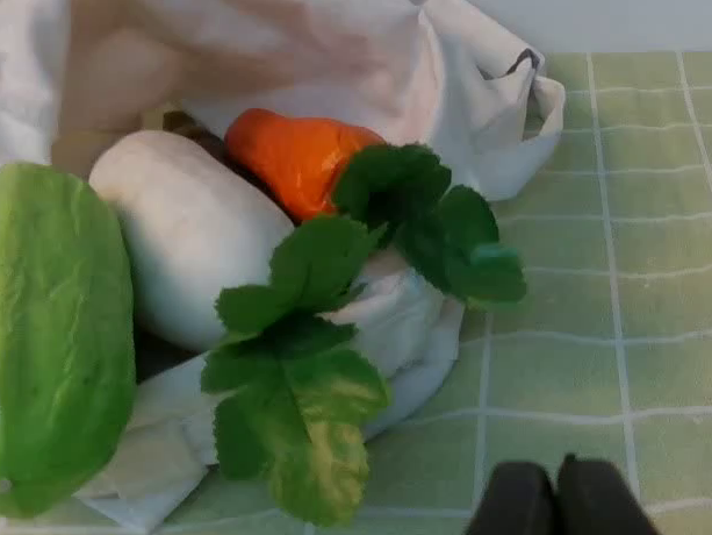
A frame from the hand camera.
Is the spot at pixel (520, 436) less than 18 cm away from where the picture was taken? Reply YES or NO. NO
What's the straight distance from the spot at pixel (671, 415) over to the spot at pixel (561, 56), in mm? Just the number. 270
